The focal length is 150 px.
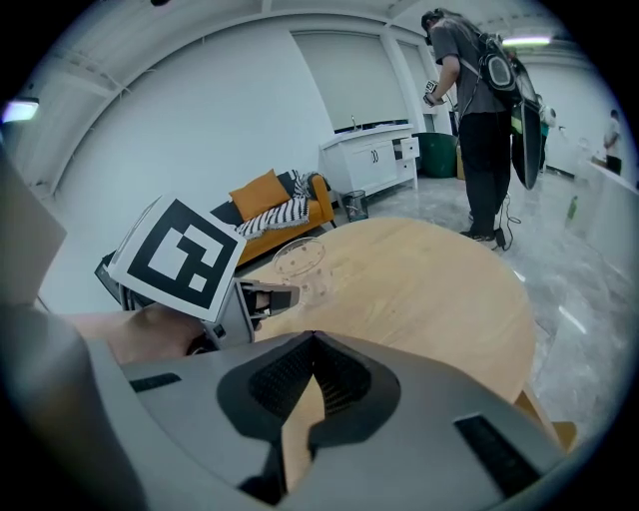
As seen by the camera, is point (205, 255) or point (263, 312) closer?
point (205, 255)

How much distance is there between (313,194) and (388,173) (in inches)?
36.83

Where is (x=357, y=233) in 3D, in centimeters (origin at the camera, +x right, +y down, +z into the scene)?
(10.8, -6.6, 38.3)

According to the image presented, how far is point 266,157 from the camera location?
54.07 inches

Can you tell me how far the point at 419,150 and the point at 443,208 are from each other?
1245 millimetres

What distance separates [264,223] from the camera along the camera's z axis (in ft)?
3.695

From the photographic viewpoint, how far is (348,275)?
0.909ft

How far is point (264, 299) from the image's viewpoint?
140 millimetres

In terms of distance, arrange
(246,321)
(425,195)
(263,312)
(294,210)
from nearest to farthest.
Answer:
(246,321), (263,312), (294,210), (425,195)

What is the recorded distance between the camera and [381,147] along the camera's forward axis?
1.248m

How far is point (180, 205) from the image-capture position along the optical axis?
0.068 metres

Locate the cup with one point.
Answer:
[299,258]

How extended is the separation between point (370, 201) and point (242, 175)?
1511 millimetres

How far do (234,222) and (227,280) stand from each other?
161.5cm

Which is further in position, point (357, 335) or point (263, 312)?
point (357, 335)

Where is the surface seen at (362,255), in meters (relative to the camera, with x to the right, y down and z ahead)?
(0.098, -0.007, 0.309)

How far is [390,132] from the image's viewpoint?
118.8 centimetres

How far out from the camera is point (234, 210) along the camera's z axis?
1.434m
